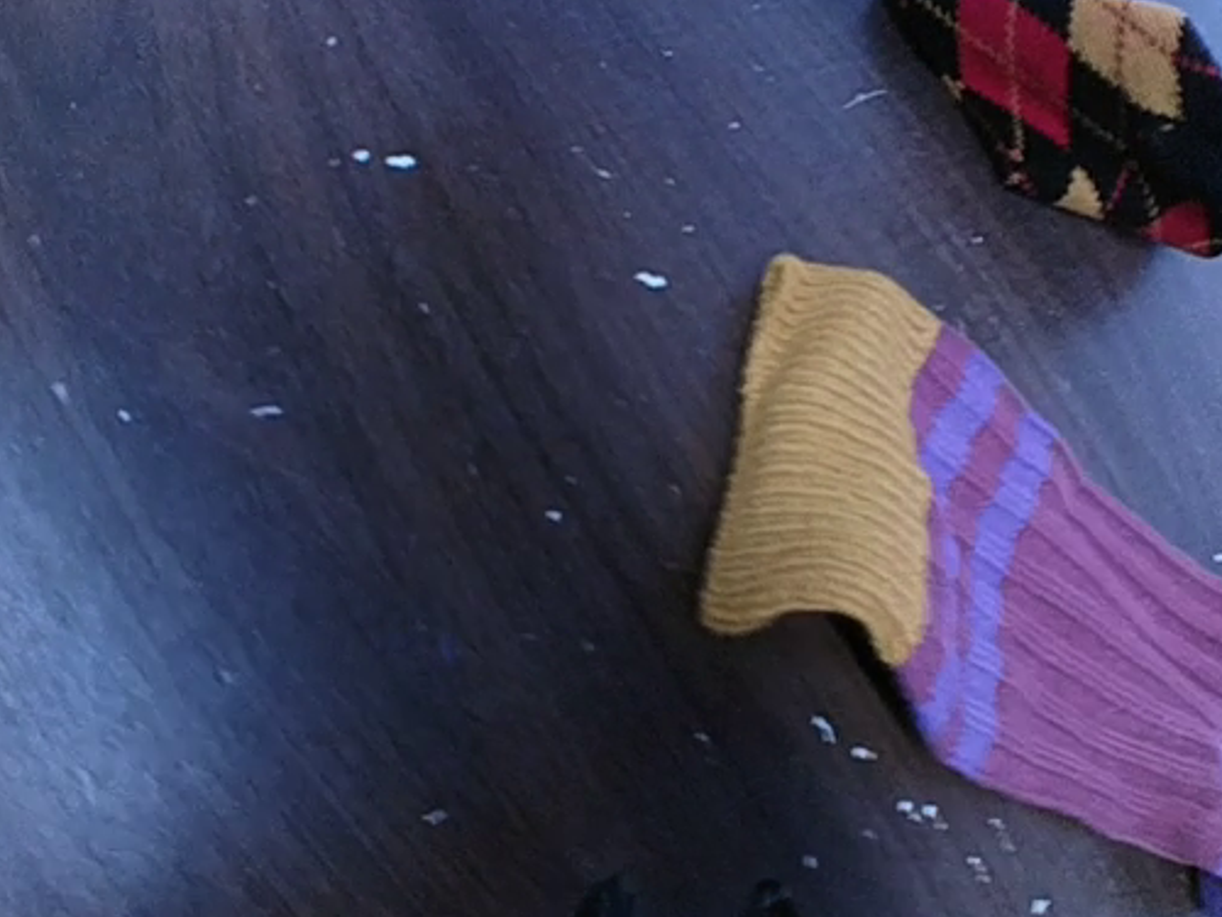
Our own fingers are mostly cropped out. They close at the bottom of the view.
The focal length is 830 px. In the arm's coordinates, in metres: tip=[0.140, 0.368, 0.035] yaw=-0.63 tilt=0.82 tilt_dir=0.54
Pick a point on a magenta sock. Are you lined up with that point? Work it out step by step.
Magenta sock: at (1169, 707)
Spot straight below the gripper: (616, 882)
Error right in the picture ≈ 0.133 m
Error up in the picture ≈ 0.021 m
Picture right, in the arm's axes = (cos(yaw), sin(yaw)) = (cos(-0.63), sin(-0.63)) = (0.808, -0.589)
Picture up, in the arm's axes = (-sin(yaw), cos(yaw)) = (0.589, 0.808)
Move = error right · picture right + error up · picture up = 0.133 · (0.808, -0.589) + 0.021 · (0.589, 0.808) = (0.120, -0.061) m
New position = tip + move = (0.140, 0.368) + (0.120, -0.061) = (0.260, 0.307) m
Length of the move = √(0.120² + (-0.061)²) = 0.135 m
Lined up (within 0.02 m)? 0.135 ≥ 0.02, so no
